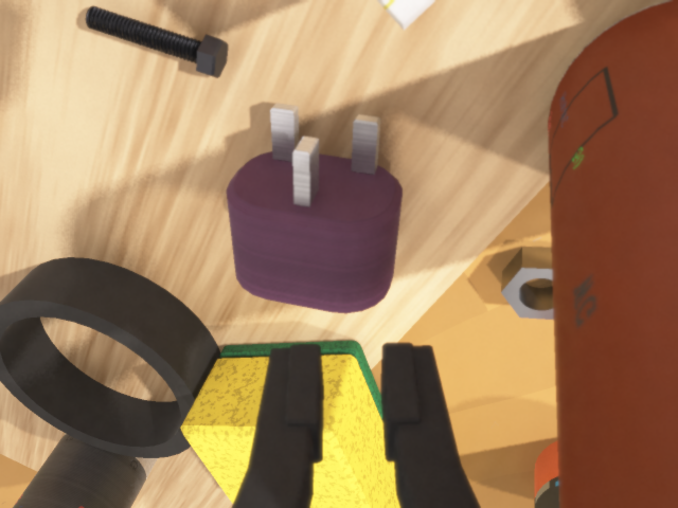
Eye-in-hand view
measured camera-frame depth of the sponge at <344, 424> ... 193 millimetres
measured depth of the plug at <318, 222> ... 144 millimetres
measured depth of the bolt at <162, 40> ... 151 millimetres
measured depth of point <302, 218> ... 144 millimetres
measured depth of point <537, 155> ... 153 millimetres
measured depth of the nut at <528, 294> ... 180 millimetres
